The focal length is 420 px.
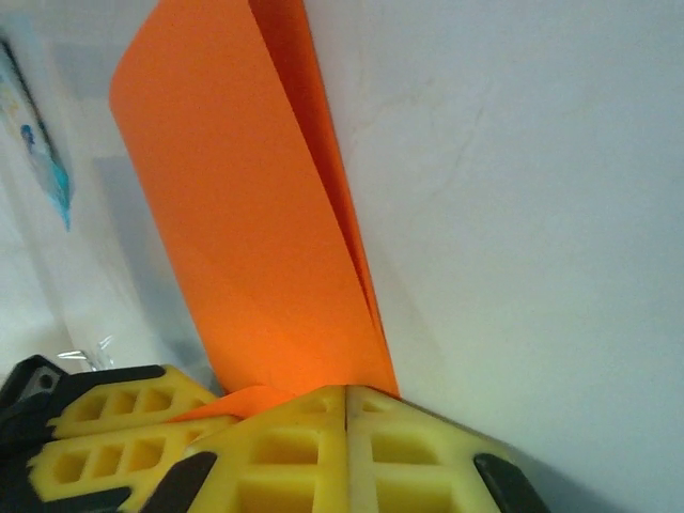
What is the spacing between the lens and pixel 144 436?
0.14m

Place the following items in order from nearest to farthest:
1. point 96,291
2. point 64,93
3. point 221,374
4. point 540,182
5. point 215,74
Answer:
point 540,182
point 215,74
point 221,374
point 64,93
point 96,291

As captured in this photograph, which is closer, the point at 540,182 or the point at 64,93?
the point at 540,182

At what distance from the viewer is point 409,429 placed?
0.07 meters

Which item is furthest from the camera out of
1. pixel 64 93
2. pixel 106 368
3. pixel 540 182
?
pixel 106 368

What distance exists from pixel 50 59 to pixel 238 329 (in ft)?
0.65

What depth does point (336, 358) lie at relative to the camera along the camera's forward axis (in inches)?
3.78

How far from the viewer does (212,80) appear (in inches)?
3.80

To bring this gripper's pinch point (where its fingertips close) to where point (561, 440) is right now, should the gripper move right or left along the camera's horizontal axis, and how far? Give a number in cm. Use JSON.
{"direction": "right", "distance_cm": 3.1}

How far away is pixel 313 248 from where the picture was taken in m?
0.09

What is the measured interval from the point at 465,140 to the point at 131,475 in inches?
5.27

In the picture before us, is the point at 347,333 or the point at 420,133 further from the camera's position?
the point at 347,333

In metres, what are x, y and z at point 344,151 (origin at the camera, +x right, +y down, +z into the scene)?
(0.001, -0.019, 0.075)

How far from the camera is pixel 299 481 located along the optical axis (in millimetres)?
58

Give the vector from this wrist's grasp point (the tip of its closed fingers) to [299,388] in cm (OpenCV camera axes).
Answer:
(-1.2, 0.2, 1.9)

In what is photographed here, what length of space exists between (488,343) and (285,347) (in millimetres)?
62

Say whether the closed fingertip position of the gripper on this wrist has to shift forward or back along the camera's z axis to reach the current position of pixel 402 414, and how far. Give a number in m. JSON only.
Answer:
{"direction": "back", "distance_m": 0.018}

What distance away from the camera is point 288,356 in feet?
0.37

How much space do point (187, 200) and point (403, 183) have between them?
85 millimetres

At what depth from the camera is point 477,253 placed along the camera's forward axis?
0.06m

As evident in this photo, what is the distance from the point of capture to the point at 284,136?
0.274ft

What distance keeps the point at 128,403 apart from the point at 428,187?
0.14m

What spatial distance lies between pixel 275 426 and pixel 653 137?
0.07 metres

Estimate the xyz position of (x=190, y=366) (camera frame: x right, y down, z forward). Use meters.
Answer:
(-0.069, 0.051, 0.195)

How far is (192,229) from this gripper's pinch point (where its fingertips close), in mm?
76

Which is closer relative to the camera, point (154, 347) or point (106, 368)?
point (154, 347)

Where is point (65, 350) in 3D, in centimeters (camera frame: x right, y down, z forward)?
(-44.6, 15.2, 67.7)
